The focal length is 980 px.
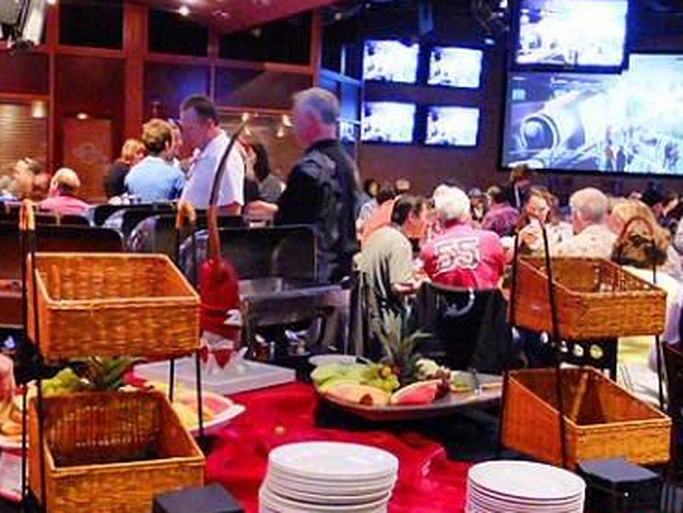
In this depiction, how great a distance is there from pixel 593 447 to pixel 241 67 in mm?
12284

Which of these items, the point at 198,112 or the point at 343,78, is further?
the point at 343,78

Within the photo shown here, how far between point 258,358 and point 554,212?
6.33 metres

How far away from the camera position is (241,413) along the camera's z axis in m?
2.41

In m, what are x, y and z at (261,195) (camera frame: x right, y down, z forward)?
(-0.61, -0.47, 7.44)

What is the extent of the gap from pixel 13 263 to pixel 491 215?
5740mm

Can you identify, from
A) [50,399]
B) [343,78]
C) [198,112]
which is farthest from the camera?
[343,78]

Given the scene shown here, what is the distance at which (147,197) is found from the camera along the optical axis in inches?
244

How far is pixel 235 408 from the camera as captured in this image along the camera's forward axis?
2319 millimetres

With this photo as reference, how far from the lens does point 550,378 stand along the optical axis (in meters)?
2.40

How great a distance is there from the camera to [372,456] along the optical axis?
1768mm

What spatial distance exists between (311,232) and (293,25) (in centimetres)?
1049

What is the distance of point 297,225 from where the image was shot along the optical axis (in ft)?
13.5

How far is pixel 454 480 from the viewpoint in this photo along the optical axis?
212cm

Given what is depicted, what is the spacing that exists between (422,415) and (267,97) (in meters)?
12.0

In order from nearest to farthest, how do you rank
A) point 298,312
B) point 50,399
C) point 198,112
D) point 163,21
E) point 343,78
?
point 50,399 → point 298,312 → point 198,112 → point 163,21 → point 343,78

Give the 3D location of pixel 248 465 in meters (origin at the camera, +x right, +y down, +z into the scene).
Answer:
(-0.20, 0.46, 2.12)

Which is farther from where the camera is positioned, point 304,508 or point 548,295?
point 548,295

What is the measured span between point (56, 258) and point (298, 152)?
12.5 metres

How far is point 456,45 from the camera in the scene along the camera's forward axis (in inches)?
679

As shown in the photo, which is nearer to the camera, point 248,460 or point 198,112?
point 248,460

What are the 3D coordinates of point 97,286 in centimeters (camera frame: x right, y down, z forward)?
(-56, 7, 220)

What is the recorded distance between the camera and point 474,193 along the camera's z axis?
1384cm
